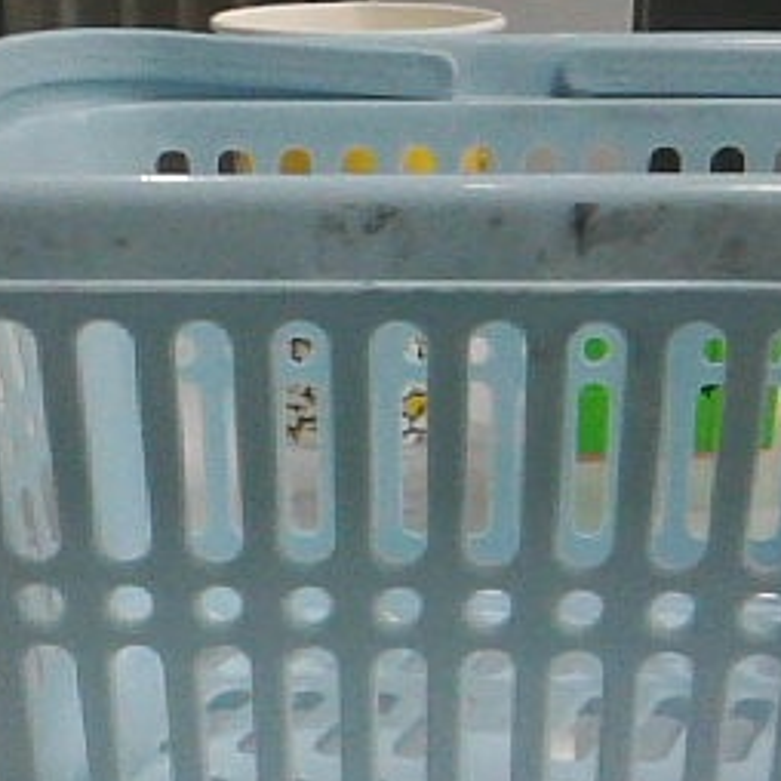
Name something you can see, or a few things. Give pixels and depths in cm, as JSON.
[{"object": "white paper cup", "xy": [342, 16], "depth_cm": 68.1}]
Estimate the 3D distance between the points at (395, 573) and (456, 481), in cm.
2.5
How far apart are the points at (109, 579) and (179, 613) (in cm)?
1.6
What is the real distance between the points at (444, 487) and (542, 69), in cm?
21.4
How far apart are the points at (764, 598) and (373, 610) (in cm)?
8.1
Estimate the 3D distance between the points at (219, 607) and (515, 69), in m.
0.230
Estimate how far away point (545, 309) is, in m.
0.286
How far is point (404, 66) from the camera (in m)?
0.464
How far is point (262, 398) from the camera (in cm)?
29.8
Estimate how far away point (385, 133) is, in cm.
46.7
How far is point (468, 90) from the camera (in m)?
0.468
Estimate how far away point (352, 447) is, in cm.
30.2
